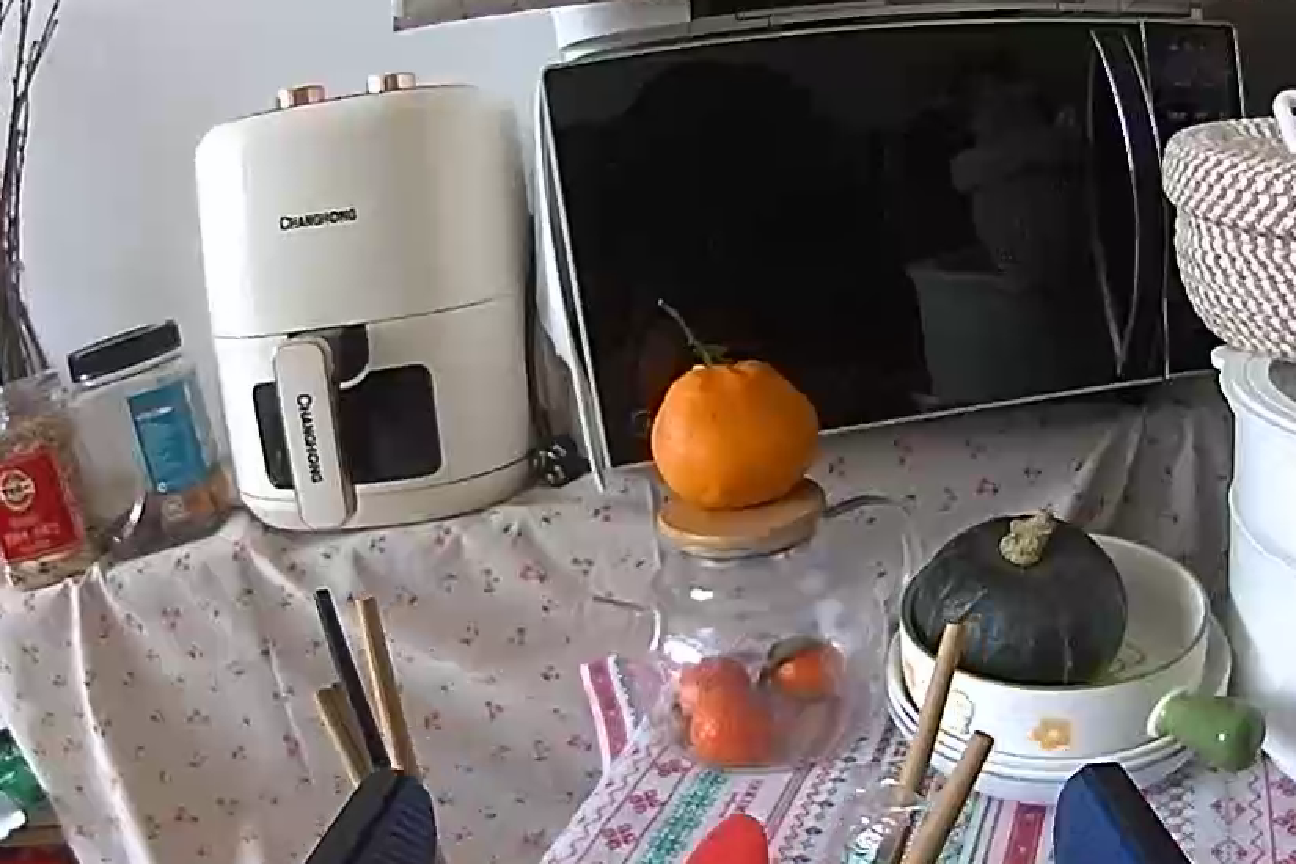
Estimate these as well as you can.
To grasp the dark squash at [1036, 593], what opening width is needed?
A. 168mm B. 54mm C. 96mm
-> C
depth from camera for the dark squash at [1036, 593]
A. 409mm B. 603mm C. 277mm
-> A
